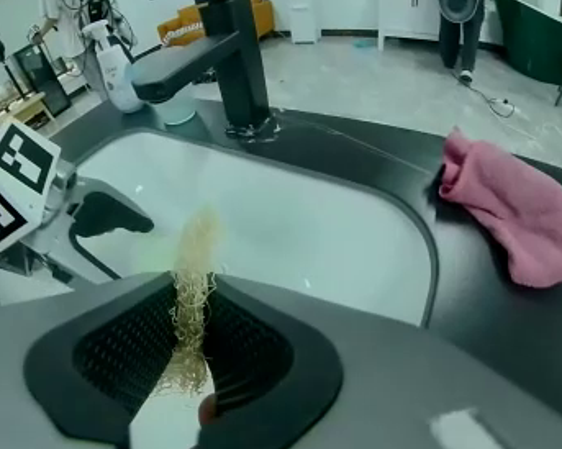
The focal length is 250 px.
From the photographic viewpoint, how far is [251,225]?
233mm

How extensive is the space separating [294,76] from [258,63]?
220.1cm

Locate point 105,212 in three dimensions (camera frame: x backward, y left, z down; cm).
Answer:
(-24.1, 19.9, -0.4)

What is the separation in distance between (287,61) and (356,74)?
76.8 centimetres

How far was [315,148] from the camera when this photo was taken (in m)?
0.27

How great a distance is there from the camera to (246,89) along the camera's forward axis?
236 mm

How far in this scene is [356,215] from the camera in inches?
8.98

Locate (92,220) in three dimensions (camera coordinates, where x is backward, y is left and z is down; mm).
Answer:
(-238, 215, 7)

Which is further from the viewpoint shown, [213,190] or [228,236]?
[213,190]

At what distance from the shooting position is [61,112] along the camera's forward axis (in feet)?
7.37

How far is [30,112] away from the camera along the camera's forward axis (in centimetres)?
168.8

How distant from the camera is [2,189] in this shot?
9.7 cm

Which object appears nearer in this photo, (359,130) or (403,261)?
(403,261)

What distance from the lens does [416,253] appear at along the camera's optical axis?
0.661ft

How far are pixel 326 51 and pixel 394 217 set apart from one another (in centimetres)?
283.3

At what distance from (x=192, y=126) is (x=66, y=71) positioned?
428.1 cm

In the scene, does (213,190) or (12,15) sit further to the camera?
(12,15)

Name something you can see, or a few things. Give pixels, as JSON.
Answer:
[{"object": "scrubber", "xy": [195, 282]}]
